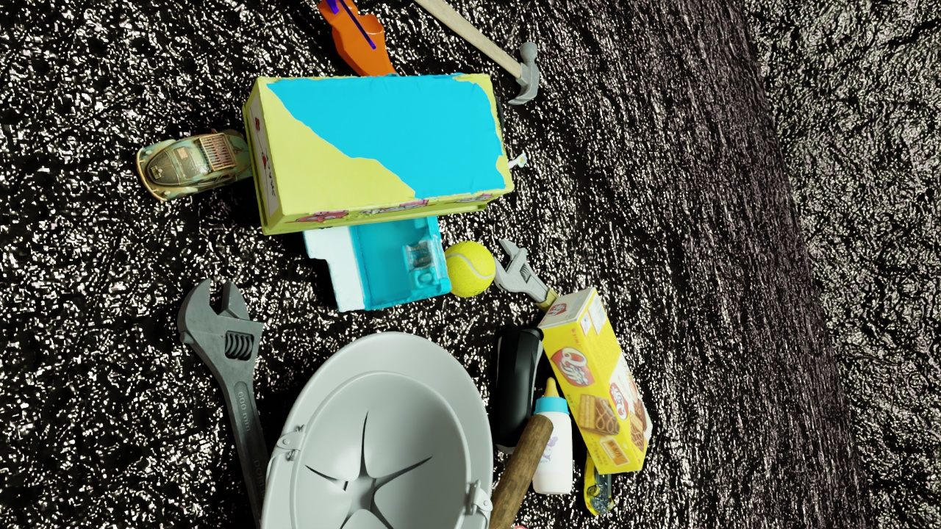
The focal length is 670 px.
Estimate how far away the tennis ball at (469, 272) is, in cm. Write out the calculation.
Edge pixels: (469, 240), (469, 297)
Actual size ≈ 6.6 cm
Size in the image = 297 − 240 = 57 px
Depth = focal length × actual size ÷ size in the image = 670 × 6.6 ÷ 57 = 77.6 cm
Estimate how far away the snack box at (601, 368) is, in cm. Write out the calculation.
Edge pixels: (562, 295), (636, 471)
Actual size ≈ 25.9 cm
Size in the image = √((636 − 562)² + (471 − 295)²) = 191 px
Depth = focal length × actual size ÷ size in the image = 670 × 25.9 ÷ 191 = 90.9 cm
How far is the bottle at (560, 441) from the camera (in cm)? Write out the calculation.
Edge pixels: (553, 378), (549, 494)
Actual size ≈ 14.8 cm
Size in the image = √((553 − 549)² + (494 − 378)²) = 116 px
Depth = focal length × actual size ÷ size in the image = 670 × 14.8 ÷ 116 = 85.5 cm
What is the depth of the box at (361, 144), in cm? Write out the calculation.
Edge pixels: (251, 158), (501, 129)
Actual size ≈ 22.6 cm
Size in the image = √((501 − 251)² + (158 − 129)²) = 252 px
Depth = focal length × actual size ÷ size in the image = 670 × 22.6 ÷ 252 = 60.1 cm
